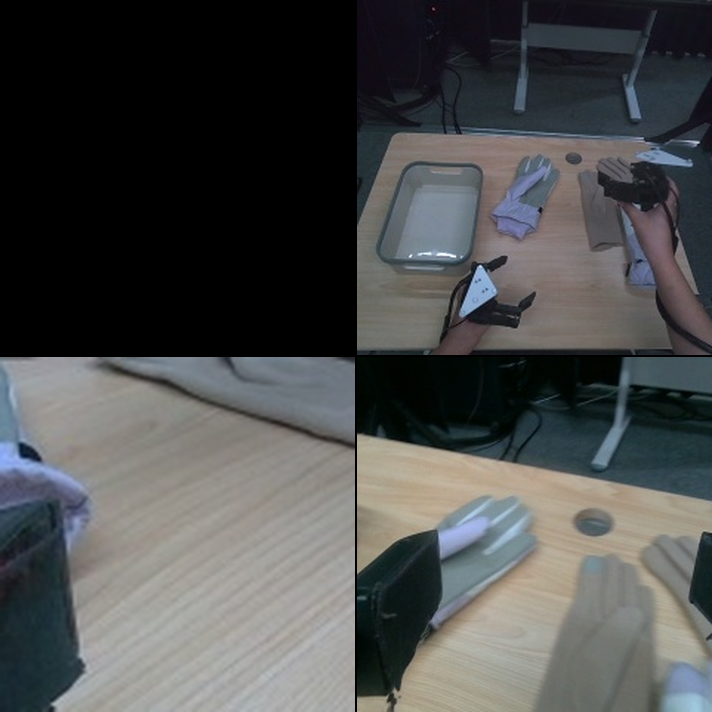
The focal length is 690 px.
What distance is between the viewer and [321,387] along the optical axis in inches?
13.75

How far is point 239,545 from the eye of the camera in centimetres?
24.8

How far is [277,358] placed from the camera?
378 millimetres

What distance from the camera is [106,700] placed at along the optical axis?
0.628 ft

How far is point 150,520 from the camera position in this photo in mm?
271

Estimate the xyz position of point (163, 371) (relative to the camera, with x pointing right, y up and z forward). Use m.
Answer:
(-0.007, 0.092, 0.398)

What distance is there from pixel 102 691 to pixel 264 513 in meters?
0.102

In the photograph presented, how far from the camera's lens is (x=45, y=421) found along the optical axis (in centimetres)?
36.7

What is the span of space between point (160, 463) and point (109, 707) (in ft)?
0.483

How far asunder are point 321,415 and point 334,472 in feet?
0.148

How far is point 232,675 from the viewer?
0.630 ft

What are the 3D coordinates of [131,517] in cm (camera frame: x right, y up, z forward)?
(-1.6, 0.7, 27.4)

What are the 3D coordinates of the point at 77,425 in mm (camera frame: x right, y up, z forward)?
(-47, 54, 359)

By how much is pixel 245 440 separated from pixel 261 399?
0.033 meters

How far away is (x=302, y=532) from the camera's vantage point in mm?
252

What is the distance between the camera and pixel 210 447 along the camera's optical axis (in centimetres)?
32.3
